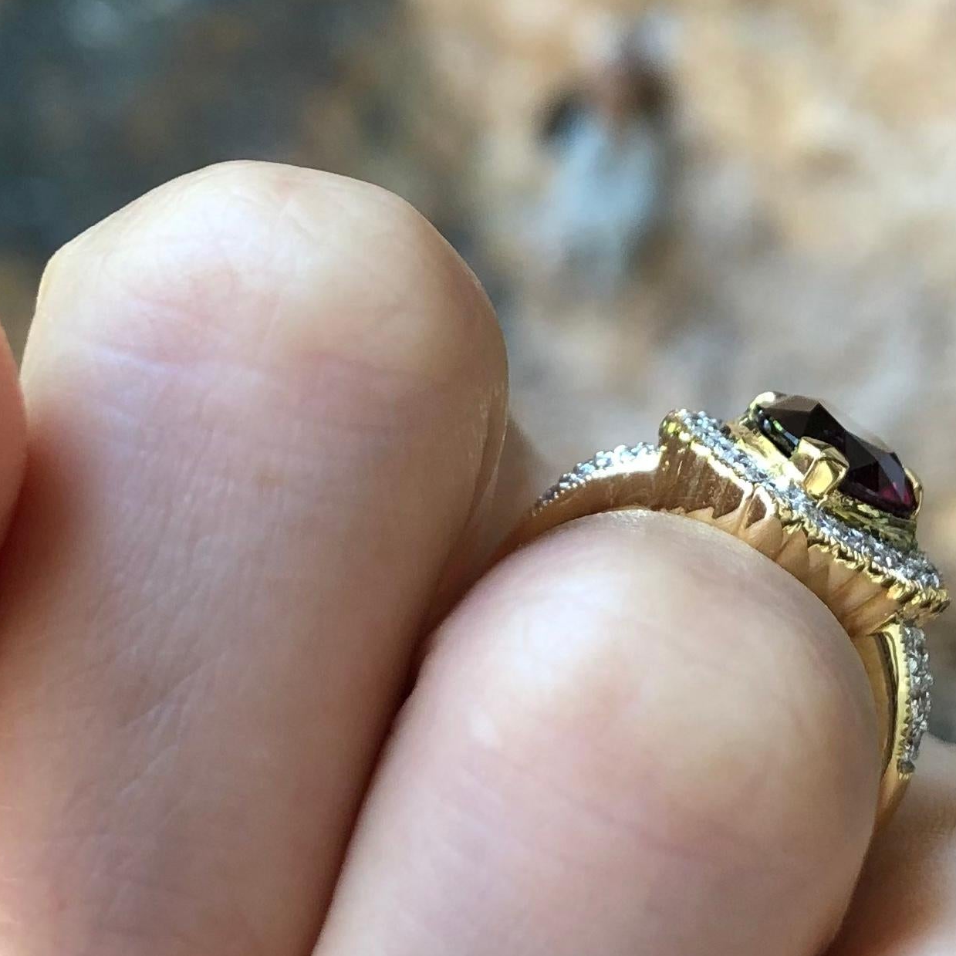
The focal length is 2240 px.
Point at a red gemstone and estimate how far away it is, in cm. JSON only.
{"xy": [859, 454], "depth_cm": 9.3}
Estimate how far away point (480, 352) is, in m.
0.089
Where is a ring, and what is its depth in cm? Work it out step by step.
Pixel: (800, 530)
Endpoints: (663, 429), (933, 674)
Span in pixels = √((933 - 663)² + (674 - 429)²) = 365 px
Real span ≈ 1.5 cm
Distance from the camera = focal length · real span / span in pixels = 2240 · 1.5 / 365 = 9.2 cm
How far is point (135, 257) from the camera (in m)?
0.086
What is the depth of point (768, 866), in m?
0.085
